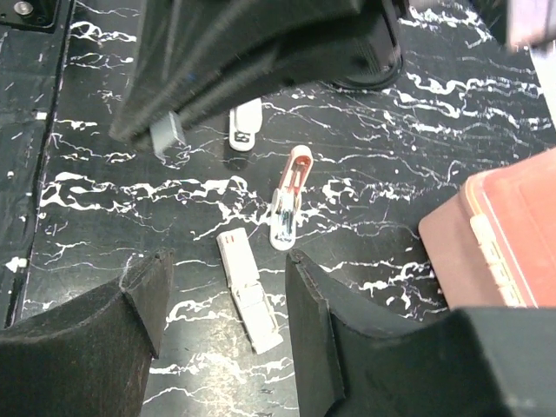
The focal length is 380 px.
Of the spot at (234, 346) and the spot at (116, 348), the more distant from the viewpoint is the spot at (234, 346).
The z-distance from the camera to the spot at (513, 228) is 345 millimetres.
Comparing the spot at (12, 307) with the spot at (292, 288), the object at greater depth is the spot at (12, 307).
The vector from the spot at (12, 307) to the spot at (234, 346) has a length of 211 millimetres.
